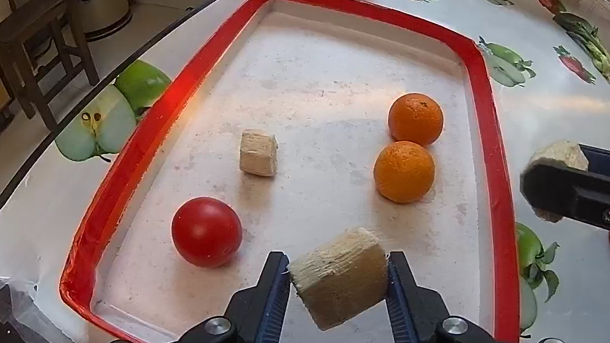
Q: The red tomato at pixel 206,232 is fixed in place. Closer to the camera or farther from it: which way does the red-rimmed white tray at pixel 490,121 have to go to reach it?
1: closer 2: farther
A: 1: closer
Q: On the image's horizontal axis, does the red-rimmed white tray at pixel 490,121 fall left or right of the beige chunk?
1: right 2: left
A: 1: right
Q: Is the beige chunk narrower than 8 mm or not?
1: No 2: Yes
A: 1: No
